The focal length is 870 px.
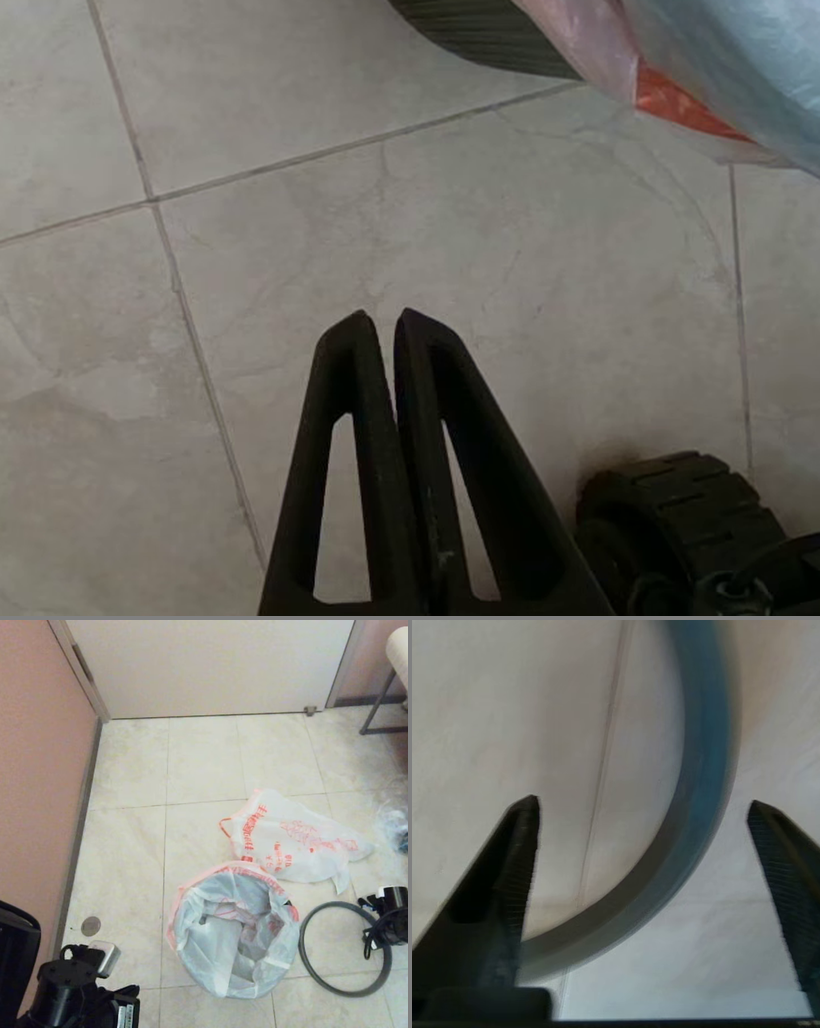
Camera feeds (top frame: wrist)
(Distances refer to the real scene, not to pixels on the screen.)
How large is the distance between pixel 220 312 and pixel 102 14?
148 millimetres

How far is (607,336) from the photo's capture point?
19.92 inches

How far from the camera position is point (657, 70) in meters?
0.198

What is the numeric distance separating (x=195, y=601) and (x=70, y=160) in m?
0.250

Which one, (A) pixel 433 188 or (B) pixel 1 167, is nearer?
(B) pixel 1 167

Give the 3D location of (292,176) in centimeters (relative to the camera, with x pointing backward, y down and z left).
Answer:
(-43.0, -6.4, 5.9)

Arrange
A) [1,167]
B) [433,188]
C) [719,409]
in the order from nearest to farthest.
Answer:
[1,167] < [433,188] < [719,409]

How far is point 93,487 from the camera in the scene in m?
0.440

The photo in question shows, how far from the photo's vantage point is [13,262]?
40.1 centimetres

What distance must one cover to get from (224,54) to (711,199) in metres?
0.275

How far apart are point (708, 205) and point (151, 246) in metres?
0.303

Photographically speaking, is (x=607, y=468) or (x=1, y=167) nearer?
(x=1, y=167)

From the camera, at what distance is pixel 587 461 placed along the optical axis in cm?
52.2

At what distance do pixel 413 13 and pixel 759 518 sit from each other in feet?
0.959

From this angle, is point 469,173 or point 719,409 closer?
point 469,173

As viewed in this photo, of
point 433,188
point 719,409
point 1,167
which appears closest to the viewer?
point 1,167

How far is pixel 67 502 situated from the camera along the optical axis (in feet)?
1.434

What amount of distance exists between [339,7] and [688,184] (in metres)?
0.213

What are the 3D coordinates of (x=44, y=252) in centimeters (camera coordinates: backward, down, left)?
(-40.4, -2.7, 17.6)

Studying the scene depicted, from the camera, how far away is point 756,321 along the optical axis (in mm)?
534

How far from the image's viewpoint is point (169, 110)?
1.335 ft

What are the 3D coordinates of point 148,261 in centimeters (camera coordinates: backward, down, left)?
(-42.0, -2.3, 13.0)

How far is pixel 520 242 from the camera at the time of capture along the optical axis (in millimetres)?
475
